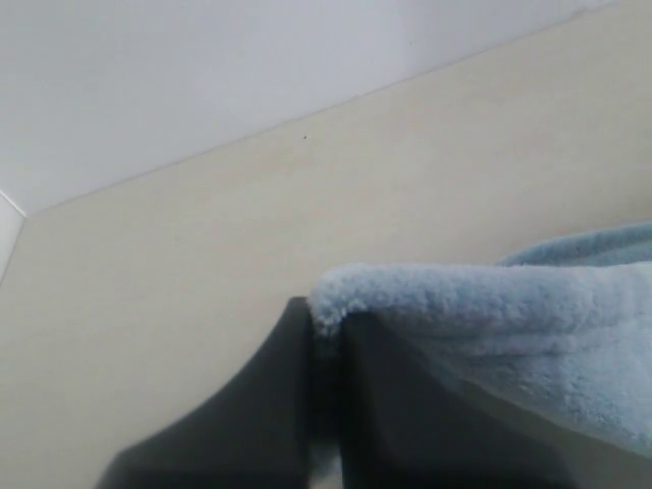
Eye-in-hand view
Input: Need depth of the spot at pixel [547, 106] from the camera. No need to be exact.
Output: About 56 cm.
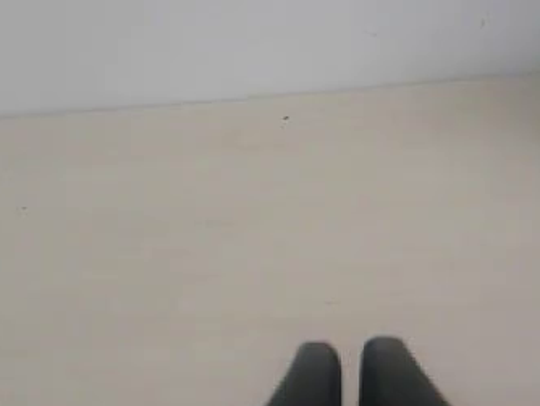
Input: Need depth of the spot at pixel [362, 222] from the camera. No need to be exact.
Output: About 50 cm.
